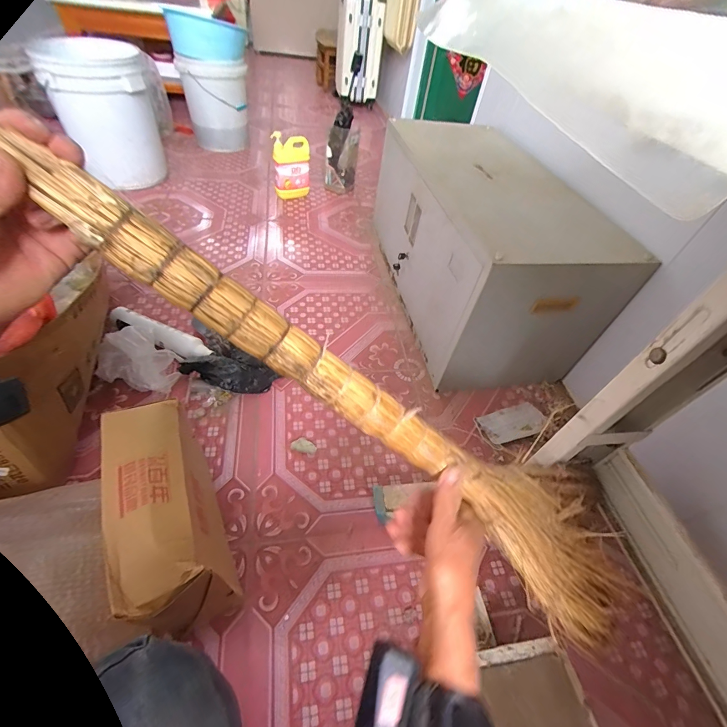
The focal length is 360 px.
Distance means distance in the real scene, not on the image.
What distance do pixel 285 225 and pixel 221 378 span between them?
0.801 metres

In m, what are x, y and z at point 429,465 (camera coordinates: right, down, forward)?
(0.065, 0.102, 0.355)

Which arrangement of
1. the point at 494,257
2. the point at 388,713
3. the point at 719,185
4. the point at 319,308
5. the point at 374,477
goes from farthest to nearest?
the point at 319,308 > the point at 374,477 > the point at 494,257 > the point at 388,713 > the point at 719,185

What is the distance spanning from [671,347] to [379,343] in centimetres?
69.3

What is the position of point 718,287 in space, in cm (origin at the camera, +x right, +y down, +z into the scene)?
(34.9, -7.5, 35.5)

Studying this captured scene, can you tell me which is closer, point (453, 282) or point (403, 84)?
point (453, 282)

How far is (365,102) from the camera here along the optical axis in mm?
2300

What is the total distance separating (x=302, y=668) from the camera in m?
0.547

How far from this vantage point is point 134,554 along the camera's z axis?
1.382 feet

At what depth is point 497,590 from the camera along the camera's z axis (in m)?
0.646

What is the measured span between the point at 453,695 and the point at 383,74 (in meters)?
2.825

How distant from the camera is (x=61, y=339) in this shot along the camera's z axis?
0.611m

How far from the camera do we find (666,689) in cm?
58.7

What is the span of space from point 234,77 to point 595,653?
223.8cm

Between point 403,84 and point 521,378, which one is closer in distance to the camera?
point 521,378

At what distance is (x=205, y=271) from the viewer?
0.252 metres

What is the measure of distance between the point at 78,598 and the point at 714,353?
90.0 centimetres

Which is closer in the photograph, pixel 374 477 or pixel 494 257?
pixel 494 257

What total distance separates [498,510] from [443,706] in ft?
0.590

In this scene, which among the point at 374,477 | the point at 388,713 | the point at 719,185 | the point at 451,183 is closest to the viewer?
the point at 719,185

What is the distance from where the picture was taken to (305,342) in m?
0.292

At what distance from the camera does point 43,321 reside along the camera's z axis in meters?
0.553

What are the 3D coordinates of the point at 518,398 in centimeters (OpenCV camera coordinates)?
(41.2, 9.3, 95.0)
